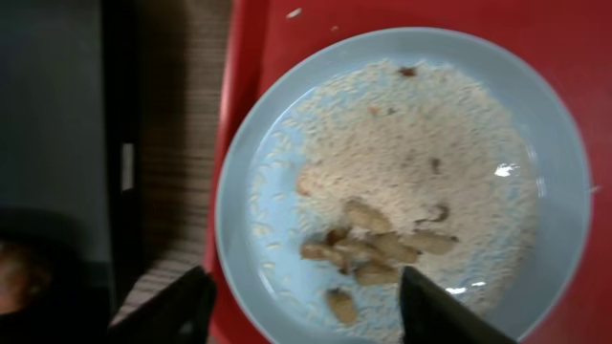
Prompt: Which side would I find the beige food scraps at (372, 249) on relative to my fingers, left or right?
Response: right

Prompt: gripper pushed 10 centimetres where it points... still short of the beige food scraps at (372, 249)? Write 1 for yes and 0 for no.
Response: 0

